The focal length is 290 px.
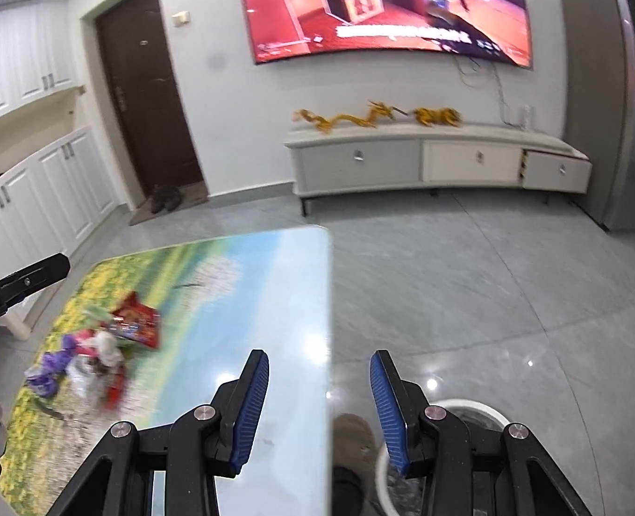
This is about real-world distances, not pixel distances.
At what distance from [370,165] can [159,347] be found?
122.3 centimetres

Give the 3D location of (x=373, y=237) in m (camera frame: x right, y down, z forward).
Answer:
(0.246, -0.094, 1.262)

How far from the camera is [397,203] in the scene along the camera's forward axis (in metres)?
1.472

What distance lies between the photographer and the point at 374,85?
1311 millimetres

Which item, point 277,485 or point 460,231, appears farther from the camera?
point 460,231

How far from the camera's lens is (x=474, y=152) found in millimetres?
1231

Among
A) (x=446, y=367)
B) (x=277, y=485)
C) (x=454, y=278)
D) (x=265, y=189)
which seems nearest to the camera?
(x=277, y=485)

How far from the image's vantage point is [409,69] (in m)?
1.241

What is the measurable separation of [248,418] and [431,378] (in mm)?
751

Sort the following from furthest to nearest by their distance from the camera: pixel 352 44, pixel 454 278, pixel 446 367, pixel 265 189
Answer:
1. pixel 265 189
2. pixel 352 44
3. pixel 454 278
4. pixel 446 367

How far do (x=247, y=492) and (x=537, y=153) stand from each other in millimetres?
1729

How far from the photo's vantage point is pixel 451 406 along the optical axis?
38.7 centimetres

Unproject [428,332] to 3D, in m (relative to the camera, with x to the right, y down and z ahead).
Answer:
(0.342, 0.224, 0.818)

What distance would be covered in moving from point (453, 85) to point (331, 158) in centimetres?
85.3

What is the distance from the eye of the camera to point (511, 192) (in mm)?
1481

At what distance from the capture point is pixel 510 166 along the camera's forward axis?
124.2cm

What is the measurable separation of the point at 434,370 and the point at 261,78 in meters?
1.531

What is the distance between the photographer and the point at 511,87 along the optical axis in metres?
1.204

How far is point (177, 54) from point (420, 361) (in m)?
1.861

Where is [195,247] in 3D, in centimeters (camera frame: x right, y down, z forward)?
(-23.2, -2.4, 51.4)

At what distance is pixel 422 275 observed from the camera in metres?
1.029

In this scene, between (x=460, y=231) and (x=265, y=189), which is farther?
(x=265, y=189)

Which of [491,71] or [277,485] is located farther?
[491,71]
